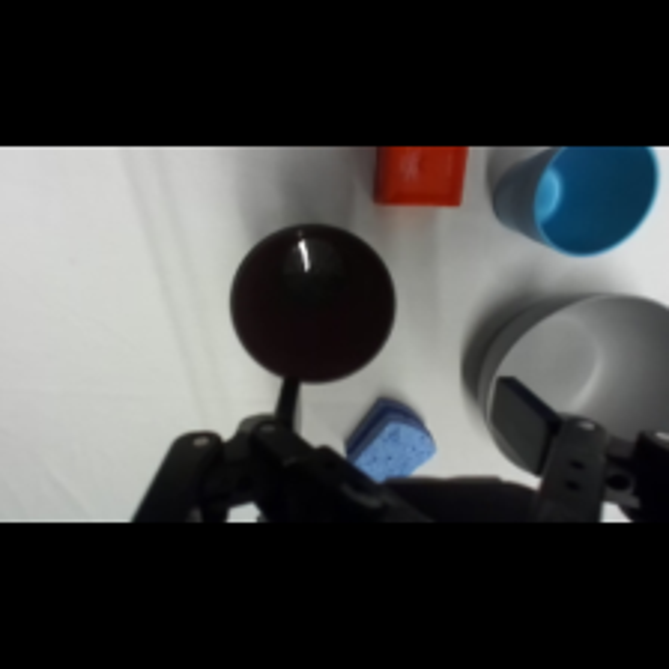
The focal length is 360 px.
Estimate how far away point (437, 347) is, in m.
0.353
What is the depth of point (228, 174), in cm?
29.6
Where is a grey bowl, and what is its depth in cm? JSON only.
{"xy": [601, 359], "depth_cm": 35.2}
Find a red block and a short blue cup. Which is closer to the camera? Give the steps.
Red block: at (407, 174), depth: about 25.3 cm
Short blue cup: at (571, 201), depth: about 29.6 cm
Compare the depths: 25.3 < 29.6
Answer: red block
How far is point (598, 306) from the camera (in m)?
0.312
